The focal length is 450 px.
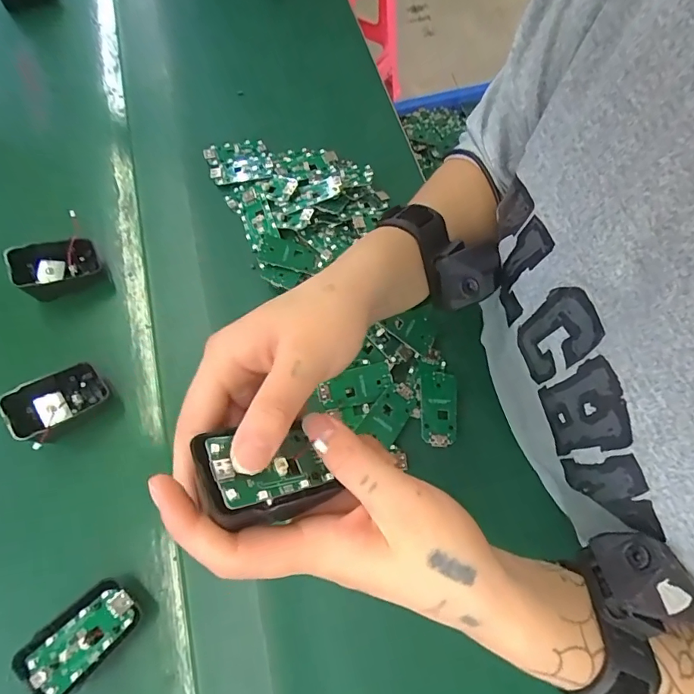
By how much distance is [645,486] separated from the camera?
0.210 metres

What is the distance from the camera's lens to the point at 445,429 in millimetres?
376

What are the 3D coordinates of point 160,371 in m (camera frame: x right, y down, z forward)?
(-0.170, 0.022, 0.409)

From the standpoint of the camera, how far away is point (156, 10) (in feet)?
1.820

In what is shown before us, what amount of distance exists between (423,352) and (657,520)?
8.71 inches

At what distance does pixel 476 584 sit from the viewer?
184 mm

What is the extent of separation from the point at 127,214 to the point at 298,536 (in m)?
0.405

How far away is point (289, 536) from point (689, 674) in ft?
0.693

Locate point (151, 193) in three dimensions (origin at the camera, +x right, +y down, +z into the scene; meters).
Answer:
(-0.186, -0.145, 0.425)

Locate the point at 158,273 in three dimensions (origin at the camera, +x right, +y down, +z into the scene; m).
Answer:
(-0.174, -0.068, 0.415)

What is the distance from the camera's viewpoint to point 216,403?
20.9 cm

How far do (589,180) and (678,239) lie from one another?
0.173 ft

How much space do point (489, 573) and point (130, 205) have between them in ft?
1.518

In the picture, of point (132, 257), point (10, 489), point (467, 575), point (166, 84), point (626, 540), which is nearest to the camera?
point (467, 575)

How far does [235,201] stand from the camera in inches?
17.98

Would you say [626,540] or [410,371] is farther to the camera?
[410,371]

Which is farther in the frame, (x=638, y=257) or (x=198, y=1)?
(x=198, y=1)

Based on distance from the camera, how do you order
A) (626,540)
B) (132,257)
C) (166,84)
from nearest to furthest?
(626,540), (132,257), (166,84)

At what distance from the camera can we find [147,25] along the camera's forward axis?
0.547m

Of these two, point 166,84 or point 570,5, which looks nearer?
point 570,5

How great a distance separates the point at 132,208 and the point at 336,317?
0.346 metres

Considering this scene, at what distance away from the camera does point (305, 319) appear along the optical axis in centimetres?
21.6

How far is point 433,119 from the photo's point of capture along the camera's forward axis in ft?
2.873
